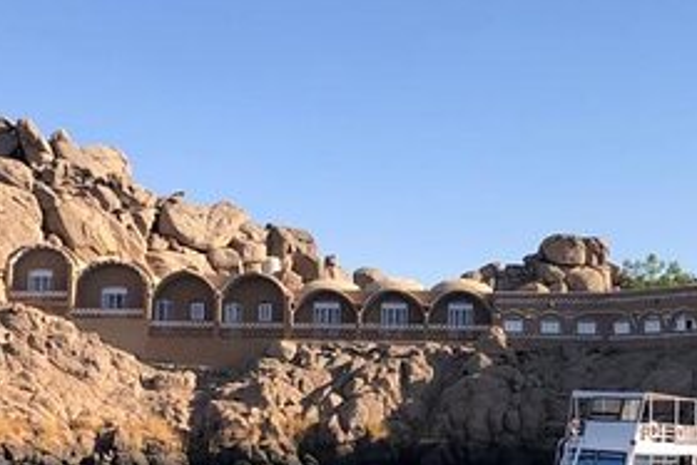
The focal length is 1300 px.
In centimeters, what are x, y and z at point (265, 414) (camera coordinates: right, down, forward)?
(-483, 1063, 7597)

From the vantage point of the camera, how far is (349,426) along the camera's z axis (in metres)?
75.9

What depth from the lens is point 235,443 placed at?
73942 mm

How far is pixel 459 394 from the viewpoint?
77196 millimetres

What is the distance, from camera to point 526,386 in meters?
78.1

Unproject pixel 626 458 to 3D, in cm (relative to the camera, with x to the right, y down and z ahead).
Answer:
(1357, 1109, 6197)

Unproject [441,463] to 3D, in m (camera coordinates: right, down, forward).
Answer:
(5.43, 13.58, 75.16)

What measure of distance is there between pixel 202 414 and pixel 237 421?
263cm

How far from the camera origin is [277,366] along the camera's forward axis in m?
79.8

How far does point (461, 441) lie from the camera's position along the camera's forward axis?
75822 millimetres

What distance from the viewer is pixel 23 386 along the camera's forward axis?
74497mm

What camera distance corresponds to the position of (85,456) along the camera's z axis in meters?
71.2

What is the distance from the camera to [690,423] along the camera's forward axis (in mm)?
72976
